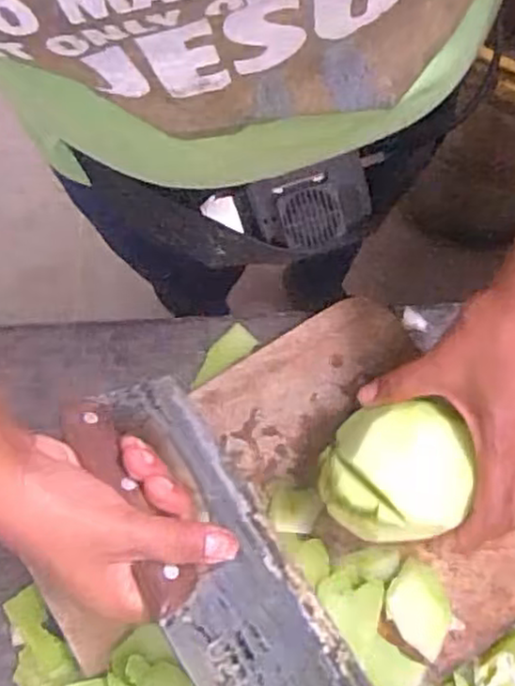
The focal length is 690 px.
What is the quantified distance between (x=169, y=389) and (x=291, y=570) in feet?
0.412

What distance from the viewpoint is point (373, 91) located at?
283mm

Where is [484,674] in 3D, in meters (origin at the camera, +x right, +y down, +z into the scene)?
(0.140, 0.205, 0.427)

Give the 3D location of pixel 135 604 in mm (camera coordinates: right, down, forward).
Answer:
(-57, 123, 325)

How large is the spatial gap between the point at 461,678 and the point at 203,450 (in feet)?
0.704

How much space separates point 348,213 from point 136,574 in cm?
27.0

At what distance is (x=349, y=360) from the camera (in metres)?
0.478

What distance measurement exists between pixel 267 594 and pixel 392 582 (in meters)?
0.113

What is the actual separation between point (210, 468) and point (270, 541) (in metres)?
0.052

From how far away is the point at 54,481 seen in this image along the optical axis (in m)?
0.308

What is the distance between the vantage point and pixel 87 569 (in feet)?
1.043

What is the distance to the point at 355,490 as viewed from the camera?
379 millimetres

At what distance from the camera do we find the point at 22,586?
0.463 meters

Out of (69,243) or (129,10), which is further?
(69,243)

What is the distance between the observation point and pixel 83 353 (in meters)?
0.516

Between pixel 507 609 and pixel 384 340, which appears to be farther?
pixel 384 340

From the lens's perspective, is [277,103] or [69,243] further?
[69,243]

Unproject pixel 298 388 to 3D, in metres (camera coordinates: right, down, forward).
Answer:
(0.028, 0.031, 0.474)

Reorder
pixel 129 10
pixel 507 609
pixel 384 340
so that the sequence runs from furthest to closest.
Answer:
pixel 384 340 → pixel 507 609 → pixel 129 10

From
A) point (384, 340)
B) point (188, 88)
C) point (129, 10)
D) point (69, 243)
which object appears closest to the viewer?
point (129, 10)

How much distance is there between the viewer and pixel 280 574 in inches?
14.19

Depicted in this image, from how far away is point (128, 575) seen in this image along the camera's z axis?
325 mm

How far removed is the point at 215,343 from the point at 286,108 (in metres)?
0.259
